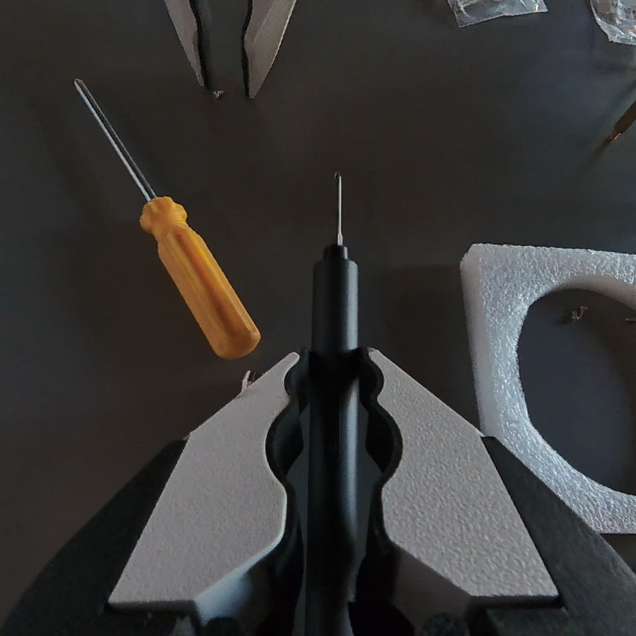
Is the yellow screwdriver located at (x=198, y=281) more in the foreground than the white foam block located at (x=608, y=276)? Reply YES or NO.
YES
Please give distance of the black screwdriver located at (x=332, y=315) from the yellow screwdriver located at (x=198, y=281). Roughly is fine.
approx. 2 inches
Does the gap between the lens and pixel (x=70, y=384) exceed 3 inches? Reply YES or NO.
YES
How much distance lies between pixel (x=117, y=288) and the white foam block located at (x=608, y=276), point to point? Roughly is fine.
approx. 8 inches
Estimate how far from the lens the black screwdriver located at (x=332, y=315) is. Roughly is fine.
approx. 6 inches
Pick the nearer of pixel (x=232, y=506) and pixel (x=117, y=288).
pixel (x=232, y=506)
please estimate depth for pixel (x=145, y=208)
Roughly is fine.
approx. 7 inches
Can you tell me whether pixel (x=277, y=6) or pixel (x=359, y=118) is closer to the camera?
pixel (x=277, y=6)
